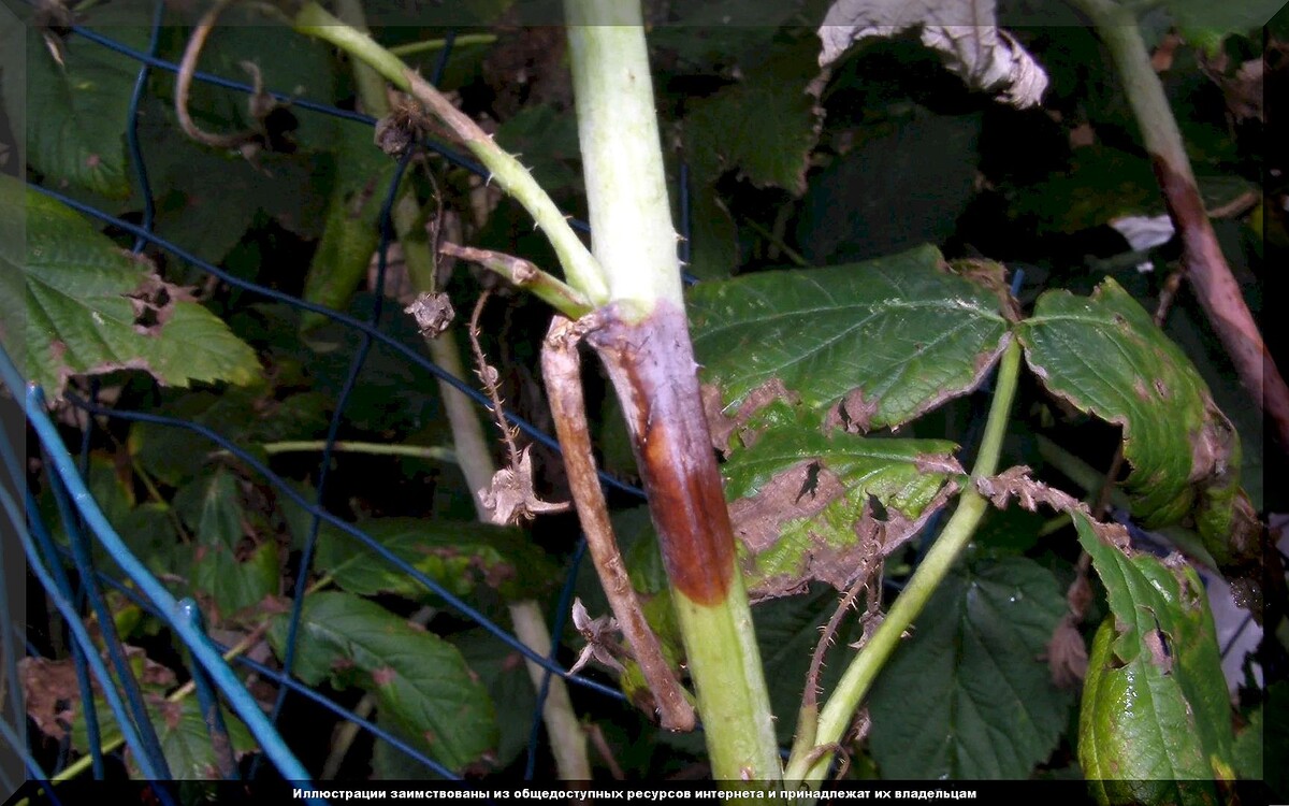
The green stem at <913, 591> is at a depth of 0.19 m.
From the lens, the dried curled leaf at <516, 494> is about 0.18 m away.
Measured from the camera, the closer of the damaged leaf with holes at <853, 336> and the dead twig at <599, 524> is the dead twig.
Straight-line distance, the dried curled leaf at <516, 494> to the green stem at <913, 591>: 0.06 m.
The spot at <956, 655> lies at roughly 0.28 m from the camera.
